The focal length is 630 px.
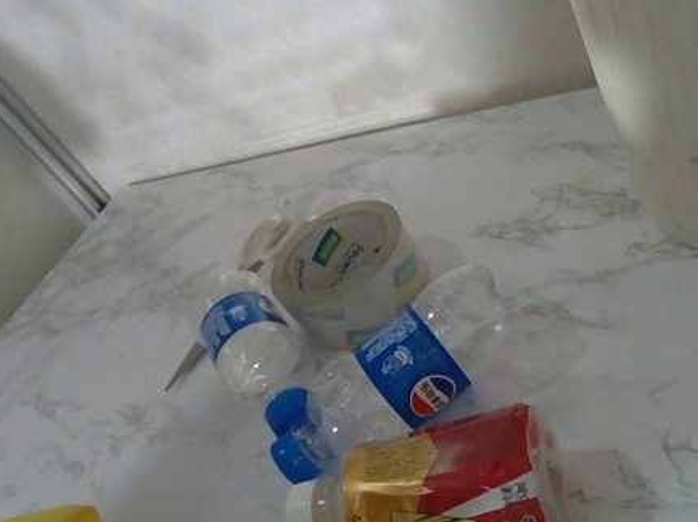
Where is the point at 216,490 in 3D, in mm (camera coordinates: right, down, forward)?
(-83, 145, 400)

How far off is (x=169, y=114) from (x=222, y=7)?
0.173 meters

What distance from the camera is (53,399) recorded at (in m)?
0.570

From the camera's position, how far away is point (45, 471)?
50.1 centimetres

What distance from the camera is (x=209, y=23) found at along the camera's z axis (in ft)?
2.087

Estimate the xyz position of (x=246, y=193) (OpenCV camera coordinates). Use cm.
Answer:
(-10.5, -7.0, 68.5)

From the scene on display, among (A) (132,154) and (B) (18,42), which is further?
(A) (132,154)

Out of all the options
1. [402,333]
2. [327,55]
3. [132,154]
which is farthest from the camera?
[132,154]

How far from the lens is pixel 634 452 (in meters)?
0.285

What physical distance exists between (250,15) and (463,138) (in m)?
0.232

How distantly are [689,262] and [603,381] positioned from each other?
0.302 ft

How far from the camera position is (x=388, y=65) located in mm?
597

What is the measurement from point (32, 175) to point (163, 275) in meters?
0.344

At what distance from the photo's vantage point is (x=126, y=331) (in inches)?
23.49

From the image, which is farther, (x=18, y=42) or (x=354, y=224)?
(x=18, y=42)

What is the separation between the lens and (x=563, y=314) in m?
0.366

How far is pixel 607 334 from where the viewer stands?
34.0cm

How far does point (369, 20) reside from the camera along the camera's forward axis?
22.42 inches

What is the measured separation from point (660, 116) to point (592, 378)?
0.138 meters

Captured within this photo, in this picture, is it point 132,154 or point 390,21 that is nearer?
point 390,21

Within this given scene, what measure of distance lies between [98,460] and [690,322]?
1.366 feet

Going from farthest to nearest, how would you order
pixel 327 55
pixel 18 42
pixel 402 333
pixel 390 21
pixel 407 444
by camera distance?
pixel 18 42 → pixel 327 55 → pixel 390 21 → pixel 402 333 → pixel 407 444

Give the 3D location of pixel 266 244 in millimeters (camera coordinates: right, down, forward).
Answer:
(-72, -14, 576)
